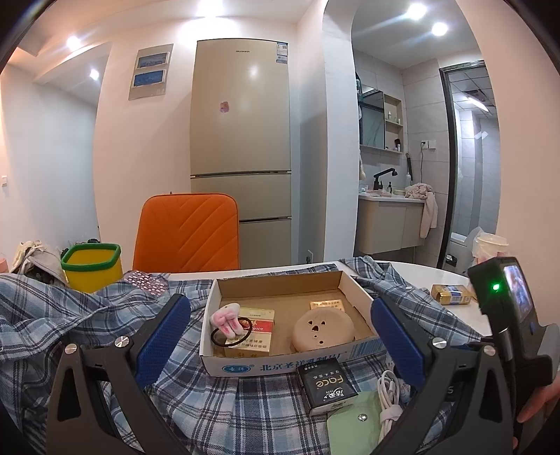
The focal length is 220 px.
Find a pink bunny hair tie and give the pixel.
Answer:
(227, 318)

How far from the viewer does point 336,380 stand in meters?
0.179

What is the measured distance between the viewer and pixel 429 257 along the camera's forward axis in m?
1.714

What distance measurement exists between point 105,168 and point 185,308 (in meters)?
1.784

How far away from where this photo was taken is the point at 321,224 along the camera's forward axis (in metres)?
1.377

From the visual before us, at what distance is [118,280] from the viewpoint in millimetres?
329

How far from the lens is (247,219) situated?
1104 mm

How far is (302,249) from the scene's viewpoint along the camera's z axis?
5.621 feet

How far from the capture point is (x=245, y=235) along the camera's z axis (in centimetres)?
112.3

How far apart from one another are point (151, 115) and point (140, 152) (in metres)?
0.294

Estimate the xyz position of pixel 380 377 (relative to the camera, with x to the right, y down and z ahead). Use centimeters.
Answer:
(12.3, 17.3, 19.5)

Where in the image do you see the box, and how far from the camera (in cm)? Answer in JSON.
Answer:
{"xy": [350, 354], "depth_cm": 22.2}

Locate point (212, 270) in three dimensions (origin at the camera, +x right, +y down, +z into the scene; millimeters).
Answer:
(-167, 93, 524)

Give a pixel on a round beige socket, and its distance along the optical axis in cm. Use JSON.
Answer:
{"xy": [324, 328], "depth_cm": 25.7}

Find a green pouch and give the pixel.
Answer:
[353,423]

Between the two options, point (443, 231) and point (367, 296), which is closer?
point (367, 296)

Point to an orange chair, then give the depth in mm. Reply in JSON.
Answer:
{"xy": [189, 230], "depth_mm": 546}

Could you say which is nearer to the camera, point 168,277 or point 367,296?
point 367,296

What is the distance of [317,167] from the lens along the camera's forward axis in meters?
1.355

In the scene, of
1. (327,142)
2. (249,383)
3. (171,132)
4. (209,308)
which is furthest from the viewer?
(171,132)

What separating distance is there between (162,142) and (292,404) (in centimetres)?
164.7

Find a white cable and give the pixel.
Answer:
[386, 395]

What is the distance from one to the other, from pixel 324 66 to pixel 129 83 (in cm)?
147.5
